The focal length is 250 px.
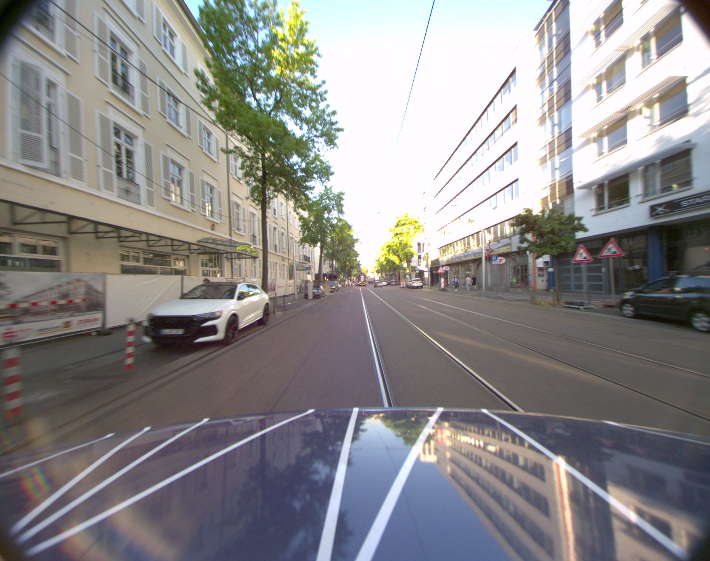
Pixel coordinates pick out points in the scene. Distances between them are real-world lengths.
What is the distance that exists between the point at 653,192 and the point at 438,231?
31864 mm

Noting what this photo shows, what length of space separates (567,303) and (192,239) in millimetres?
20780

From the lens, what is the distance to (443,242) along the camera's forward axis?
131 ft

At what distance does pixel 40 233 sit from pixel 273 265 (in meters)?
19.6

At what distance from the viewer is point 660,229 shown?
1217 centimetres

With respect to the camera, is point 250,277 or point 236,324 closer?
point 236,324

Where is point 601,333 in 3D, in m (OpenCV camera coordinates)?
(6.76, 1.37, 6.88)

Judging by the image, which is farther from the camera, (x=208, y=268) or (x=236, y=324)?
(x=208, y=268)

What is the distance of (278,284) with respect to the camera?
2548 centimetres

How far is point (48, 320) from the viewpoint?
6.68m

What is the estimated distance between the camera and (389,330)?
8.26 m

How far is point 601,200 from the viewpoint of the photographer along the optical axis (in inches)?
609

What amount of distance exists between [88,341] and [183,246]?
6.41 metres

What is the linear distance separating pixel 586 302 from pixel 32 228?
22.5m

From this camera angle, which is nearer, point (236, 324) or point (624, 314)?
point (236, 324)

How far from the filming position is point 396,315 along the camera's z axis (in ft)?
38.8

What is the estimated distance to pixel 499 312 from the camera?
11451 millimetres

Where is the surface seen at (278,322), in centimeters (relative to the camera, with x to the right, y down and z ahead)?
(-350, 175, 1118)

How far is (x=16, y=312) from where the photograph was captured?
6.02 m

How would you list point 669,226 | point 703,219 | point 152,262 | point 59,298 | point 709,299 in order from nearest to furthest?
point 709,299, point 59,298, point 703,219, point 669,226, point 152,262

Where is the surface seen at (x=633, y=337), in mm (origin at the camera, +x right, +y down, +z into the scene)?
(7070, 1379, 6365)

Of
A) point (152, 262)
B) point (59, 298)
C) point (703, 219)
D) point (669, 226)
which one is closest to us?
point (59, 298)

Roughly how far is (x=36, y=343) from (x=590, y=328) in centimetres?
1554
